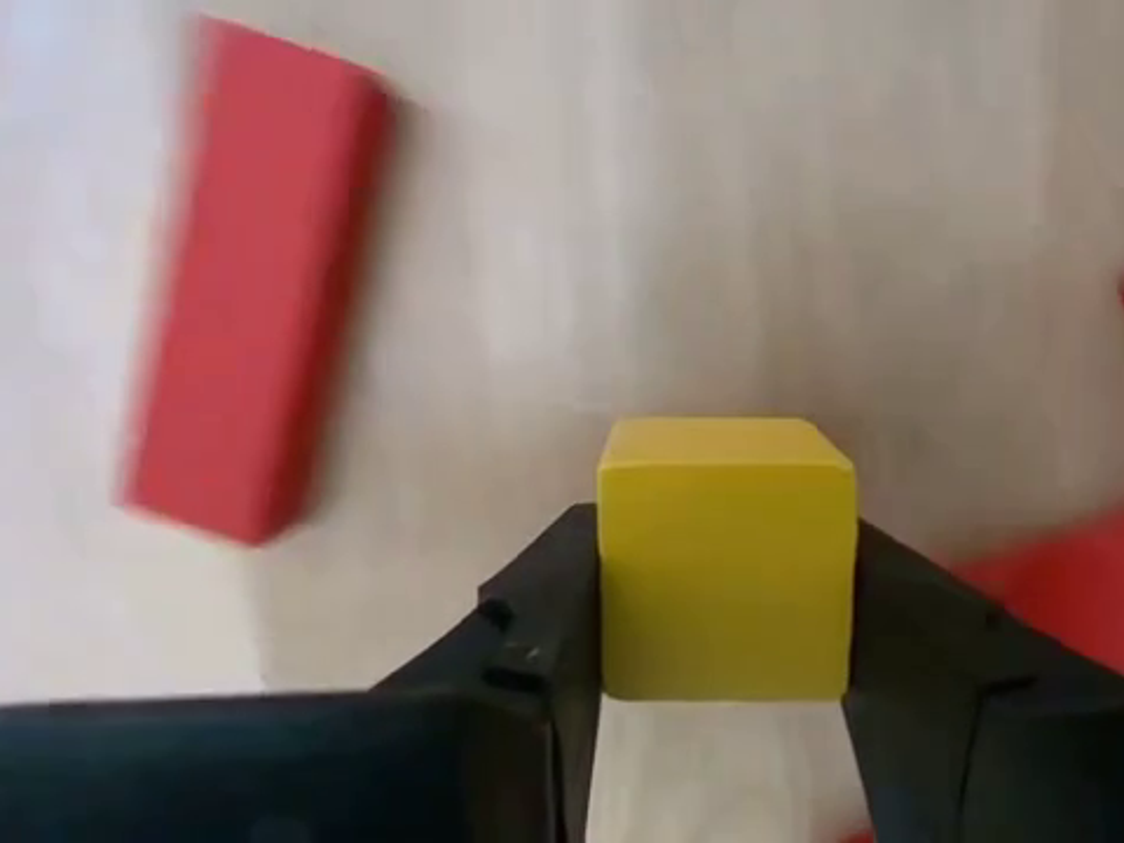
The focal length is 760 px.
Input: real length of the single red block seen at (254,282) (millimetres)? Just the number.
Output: 75
